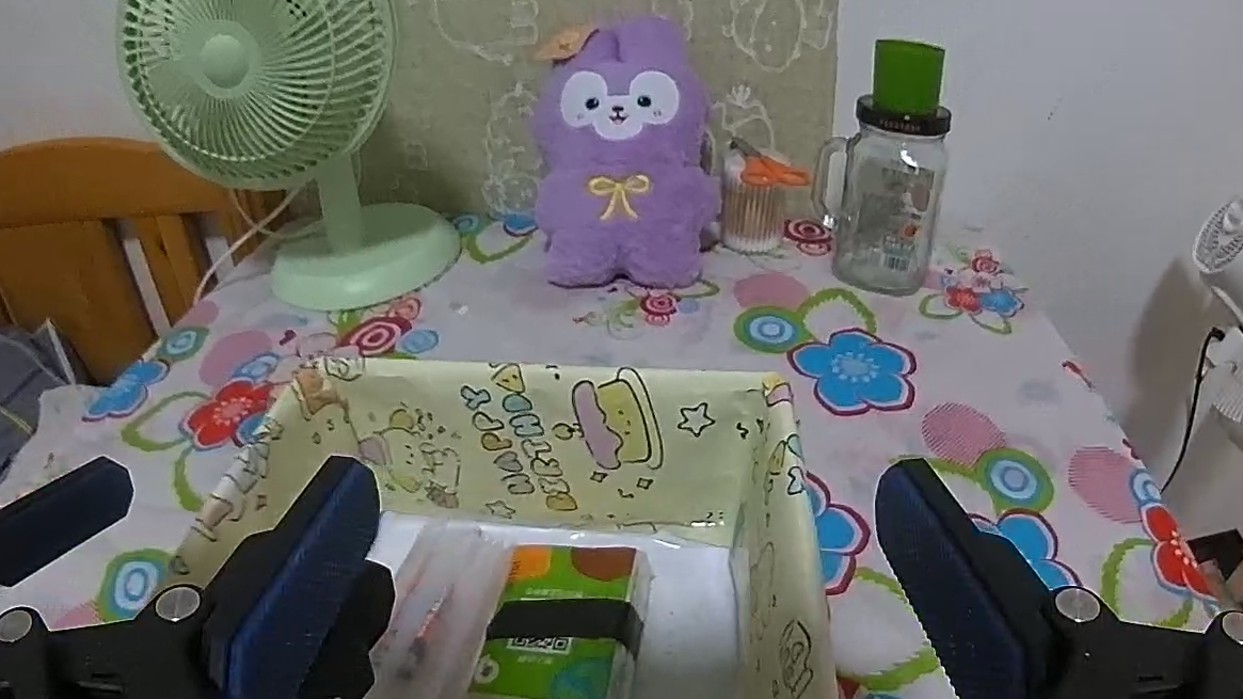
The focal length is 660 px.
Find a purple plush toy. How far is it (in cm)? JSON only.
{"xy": [627, 201], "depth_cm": 47.3}
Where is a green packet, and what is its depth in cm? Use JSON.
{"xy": [562, 638], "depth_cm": 20.8}
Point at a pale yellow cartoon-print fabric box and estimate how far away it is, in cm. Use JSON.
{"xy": [698, 456], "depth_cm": 25.3}
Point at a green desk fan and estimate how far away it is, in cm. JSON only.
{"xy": [259, 22], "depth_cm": 33.6}
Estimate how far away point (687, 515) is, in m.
0.267
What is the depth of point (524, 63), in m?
0.563
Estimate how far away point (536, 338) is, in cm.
44.3
